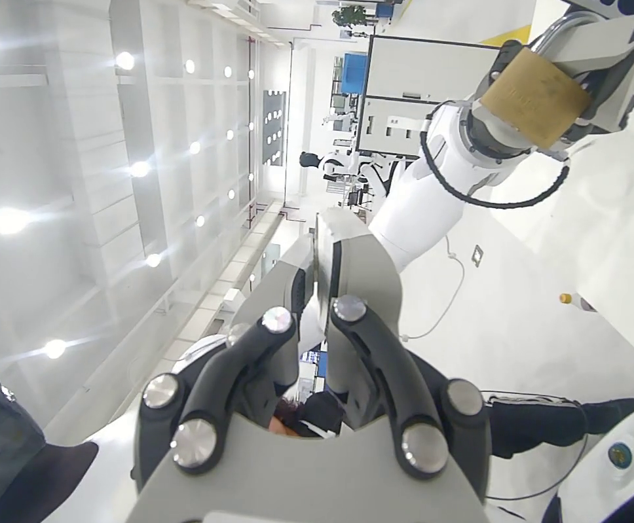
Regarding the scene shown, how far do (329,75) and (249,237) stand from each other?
359.7 cm

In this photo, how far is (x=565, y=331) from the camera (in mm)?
1376

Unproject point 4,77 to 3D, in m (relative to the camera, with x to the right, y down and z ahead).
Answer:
(-2.631, -1.530, 2.188)

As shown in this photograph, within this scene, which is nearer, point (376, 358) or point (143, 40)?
point (376, 358)

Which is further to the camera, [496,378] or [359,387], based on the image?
[496,378]

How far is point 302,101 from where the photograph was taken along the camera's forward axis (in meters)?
6.013

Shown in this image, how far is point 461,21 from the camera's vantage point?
2789mm

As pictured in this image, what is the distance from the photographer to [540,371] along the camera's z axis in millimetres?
1504

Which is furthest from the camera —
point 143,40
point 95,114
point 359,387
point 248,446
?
point 143,40

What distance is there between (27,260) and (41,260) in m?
0.141

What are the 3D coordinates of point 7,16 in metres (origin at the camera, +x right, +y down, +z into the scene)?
(-2.571, -2.019, 2.061)

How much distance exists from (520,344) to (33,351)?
13.693 feet

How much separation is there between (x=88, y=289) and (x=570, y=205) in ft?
14.223

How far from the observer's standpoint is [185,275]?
5114 millimetres

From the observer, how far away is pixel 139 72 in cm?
353.3

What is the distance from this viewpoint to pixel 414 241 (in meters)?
0.408

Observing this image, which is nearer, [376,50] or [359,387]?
[359,387]

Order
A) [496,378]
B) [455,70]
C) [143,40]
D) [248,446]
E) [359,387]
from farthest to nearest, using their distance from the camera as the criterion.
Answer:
[143,40]
[455,70]
[496,378]
[359,387]
[248,446]

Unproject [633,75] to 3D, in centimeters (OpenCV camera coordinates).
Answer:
(14.1, -8.1, 12.7)

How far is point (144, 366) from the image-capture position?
4.486 m

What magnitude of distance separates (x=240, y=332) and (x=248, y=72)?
7.021 m

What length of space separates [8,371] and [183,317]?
8.377 ft

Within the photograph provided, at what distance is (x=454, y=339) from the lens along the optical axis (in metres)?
2.414
